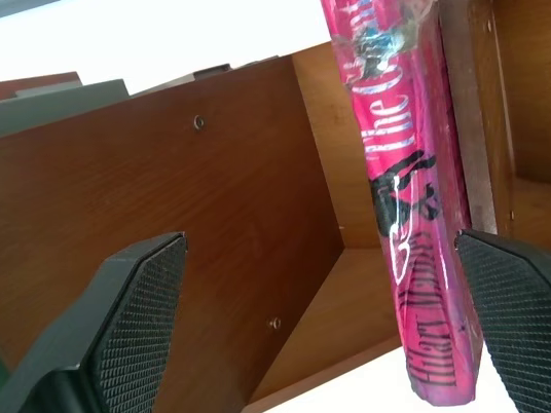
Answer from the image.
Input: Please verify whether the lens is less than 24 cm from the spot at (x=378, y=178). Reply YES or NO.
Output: YES.
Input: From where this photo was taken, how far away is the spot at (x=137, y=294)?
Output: Approx. 7.5 cm.
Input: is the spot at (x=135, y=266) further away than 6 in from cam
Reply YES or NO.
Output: NO.
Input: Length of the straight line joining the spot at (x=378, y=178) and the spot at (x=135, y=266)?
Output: Approx. 8.1 cm.
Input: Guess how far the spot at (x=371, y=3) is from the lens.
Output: Approx. 11.0 cm.
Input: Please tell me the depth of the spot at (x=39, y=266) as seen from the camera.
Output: Approx. 13.4 cm.
